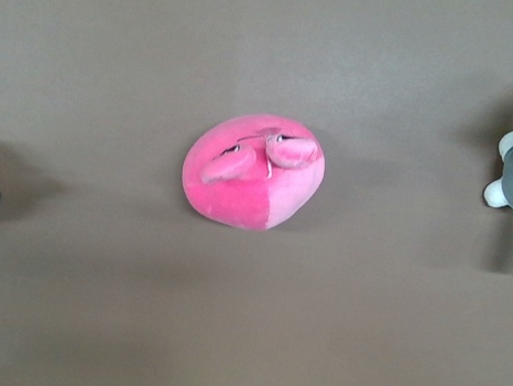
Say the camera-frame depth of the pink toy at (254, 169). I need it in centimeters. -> About 49.0 cm.
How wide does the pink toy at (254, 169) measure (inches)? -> About 7.2 in.
